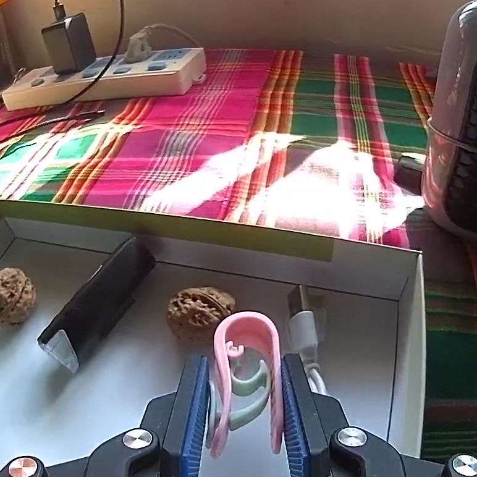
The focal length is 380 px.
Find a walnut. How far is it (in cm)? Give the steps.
Pixel: (195, 311)
Opposite edges: (177, 337), (216, 288)
Size in pixels = √((216 - 177)² + (337 - 288)²) = 63 px
Actual size ≈ 2.6 cm
Distance = focal length × actual size / size in pixels = 380 × 2.6 / 63 = 15.7 cm
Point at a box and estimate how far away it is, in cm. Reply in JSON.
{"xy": [37, 409], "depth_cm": 15.0}
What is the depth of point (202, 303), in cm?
15.2
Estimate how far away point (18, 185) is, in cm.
26.9
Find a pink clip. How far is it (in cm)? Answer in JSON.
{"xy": [243, 330], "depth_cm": 13.0}
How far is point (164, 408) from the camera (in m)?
0.09
